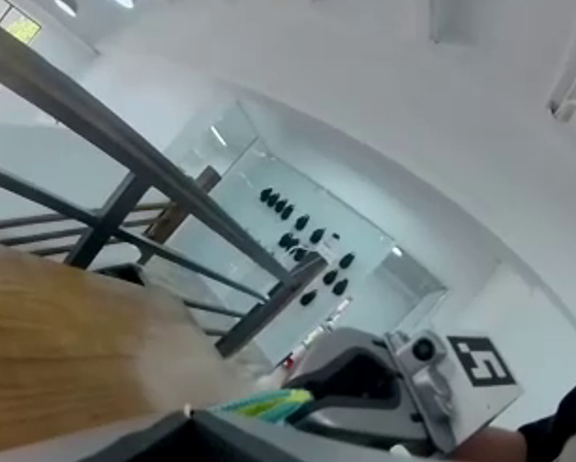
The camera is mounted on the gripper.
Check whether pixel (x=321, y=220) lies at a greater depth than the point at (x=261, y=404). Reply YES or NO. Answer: YES
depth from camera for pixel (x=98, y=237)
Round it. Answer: About 0.6 metres
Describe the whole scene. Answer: The camera is tilted in a mostly white indoor space, with a dark railing and a brown wooden surface on the left. A grey and white device with a square black-and-white marker is at the lower right, near something green and yellow. Beyond the railing, a group of dark objects sits against a pale background.
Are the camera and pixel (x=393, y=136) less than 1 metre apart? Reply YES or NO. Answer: NO
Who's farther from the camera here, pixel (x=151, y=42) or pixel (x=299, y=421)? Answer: Pixel (x=151, y=42)
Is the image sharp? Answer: No, it looks rather soft and lacks fine detail.
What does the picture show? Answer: A tilted view past a dark metal railing and a wooden surface shows a gripper device with a black-and-white marker, and a pale area dotted with dark objects beyond.
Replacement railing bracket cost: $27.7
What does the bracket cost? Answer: The replacement railing bracket costs $27.7.
